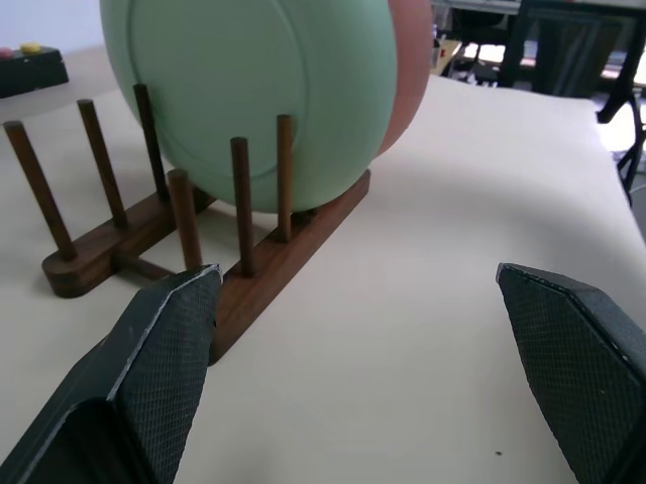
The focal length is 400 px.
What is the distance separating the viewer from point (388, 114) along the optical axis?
217 mm

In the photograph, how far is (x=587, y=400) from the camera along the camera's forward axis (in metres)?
0.07

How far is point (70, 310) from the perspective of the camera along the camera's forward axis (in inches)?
8.81

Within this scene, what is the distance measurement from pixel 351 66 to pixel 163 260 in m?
0.17

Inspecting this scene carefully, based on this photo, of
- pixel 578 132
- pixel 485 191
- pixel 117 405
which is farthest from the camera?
pixel 578 132

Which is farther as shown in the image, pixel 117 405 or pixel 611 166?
pixel 611 166

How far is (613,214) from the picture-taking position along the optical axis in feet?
1.13

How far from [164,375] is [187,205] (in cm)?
11.4

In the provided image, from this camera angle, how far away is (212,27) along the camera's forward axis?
20.7 centimetres

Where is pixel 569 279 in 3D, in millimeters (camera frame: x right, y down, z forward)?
(53, 8, 84)

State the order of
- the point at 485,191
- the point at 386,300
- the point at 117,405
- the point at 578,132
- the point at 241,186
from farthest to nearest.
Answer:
the point at 578,132, the point at 485,191, the point at 386,300, the point at 241,186, the point at 117,405

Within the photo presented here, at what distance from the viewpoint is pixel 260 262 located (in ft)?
0.79

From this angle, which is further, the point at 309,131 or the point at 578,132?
the point at 578,132

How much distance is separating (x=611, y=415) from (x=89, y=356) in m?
0.09

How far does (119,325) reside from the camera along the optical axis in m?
0.07

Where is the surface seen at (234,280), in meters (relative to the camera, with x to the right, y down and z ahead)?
(-0.049, 0.022, 0.225)

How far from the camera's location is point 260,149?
23.6 cm

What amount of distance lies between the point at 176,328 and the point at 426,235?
0.821 ft

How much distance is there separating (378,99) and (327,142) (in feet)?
0.12

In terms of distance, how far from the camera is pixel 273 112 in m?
0.22

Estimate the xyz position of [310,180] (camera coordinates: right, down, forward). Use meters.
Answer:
(-0.007, -0.037, 0.240)

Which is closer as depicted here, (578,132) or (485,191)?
(485,191)

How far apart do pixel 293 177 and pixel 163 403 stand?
183 mm
